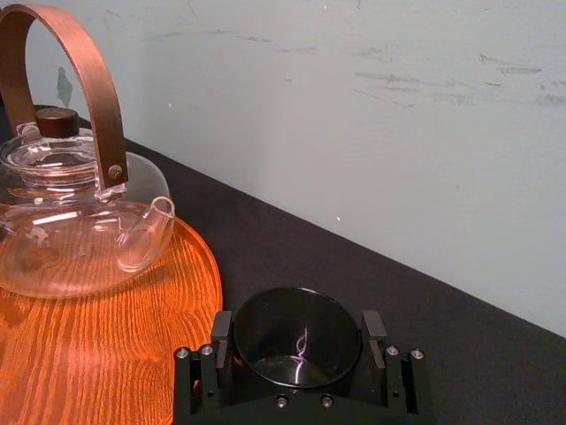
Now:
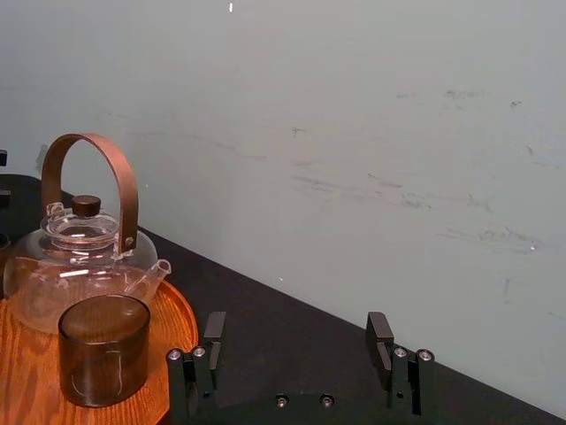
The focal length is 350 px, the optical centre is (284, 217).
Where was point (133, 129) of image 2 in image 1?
[145, 32]
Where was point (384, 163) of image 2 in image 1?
[512, 32]
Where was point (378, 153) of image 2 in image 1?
[502, 16]
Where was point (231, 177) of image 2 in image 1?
[268, 83]
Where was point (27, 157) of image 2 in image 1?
[49, 83]
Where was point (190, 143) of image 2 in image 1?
[214, 41]
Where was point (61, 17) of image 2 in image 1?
out of view
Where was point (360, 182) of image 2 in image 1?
[464, 72]
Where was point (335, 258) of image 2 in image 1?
[416, 191]
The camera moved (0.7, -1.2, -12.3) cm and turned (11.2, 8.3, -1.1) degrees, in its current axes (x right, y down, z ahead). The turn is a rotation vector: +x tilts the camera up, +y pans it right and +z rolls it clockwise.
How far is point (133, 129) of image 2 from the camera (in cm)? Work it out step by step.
Match in image 1: (145, 32)
Lens distortion: small
Corrected for the turn = (145, 32) rotated by (-11.2, -8.3, 1.1) degrees = (100, 100)
Parallax in x = 100 - 133 = -33 px
Pixels from centre = 100 - 284 = -184 px
Depth = (focal length * move right - pixels from centre * move ahead) / parallax = (350 * 0.7 - (-184) * (-12.3)) / (-33) = (245 - 2263.2) / (-33) = -2018.2 / (-33) = 61.2 cm
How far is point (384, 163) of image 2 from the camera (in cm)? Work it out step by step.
Match in image 1: (512, 32)
Lens distortion: small
Corrected for the turn = (512, 32) rotated by (-11.2, -8.3, 1.1) degrees = (435, 126)
Parallax in x = 435 - 384 = 51 px
Pixels from centre = 435 - 284 = 151 px
Depth = (focal length * move right - pixels from centre * move ahead) / parallax = (350 * 0.7 - 151 * (-12.3)) / 51 = (245 - (-1857.3)) / 51 = 2102.3 / 51 = 41.2 cm
